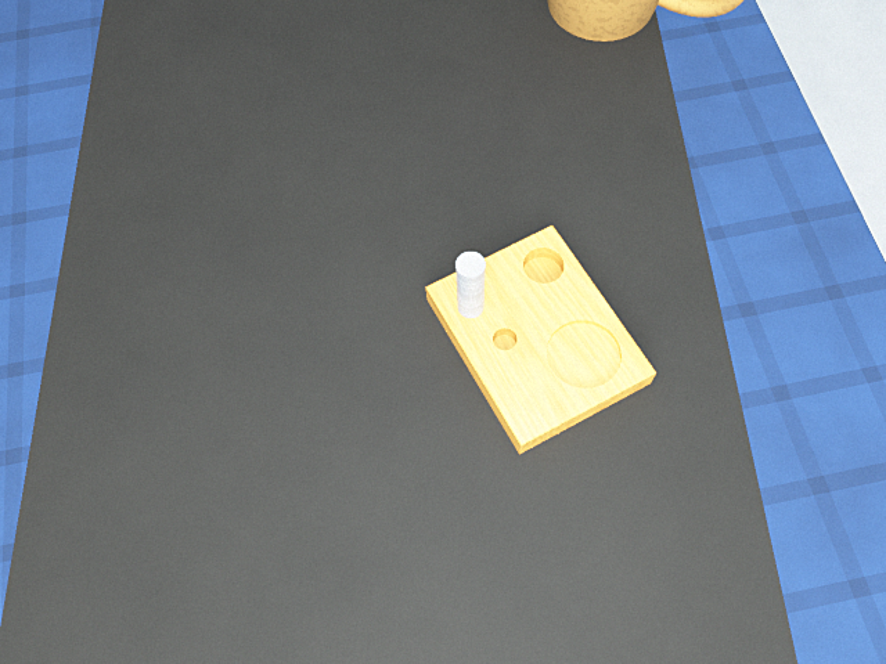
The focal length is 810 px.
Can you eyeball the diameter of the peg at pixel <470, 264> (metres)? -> 0.013 meters
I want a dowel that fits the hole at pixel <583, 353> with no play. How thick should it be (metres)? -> 0.035 meters
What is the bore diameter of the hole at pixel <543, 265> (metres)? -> 0.020 meters
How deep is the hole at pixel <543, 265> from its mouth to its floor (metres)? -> 0.010 meters
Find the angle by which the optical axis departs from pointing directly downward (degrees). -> 25 degrees
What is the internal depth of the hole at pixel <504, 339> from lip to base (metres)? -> 0.008 meters
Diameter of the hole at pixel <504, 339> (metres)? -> 0.012 meters
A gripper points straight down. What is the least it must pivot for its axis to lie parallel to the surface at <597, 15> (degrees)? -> 8 degrees
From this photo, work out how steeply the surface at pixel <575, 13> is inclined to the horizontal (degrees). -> 81 degrees
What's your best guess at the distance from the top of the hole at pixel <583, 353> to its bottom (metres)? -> 0.003 meters
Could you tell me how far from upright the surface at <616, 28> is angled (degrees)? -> 10 degrees
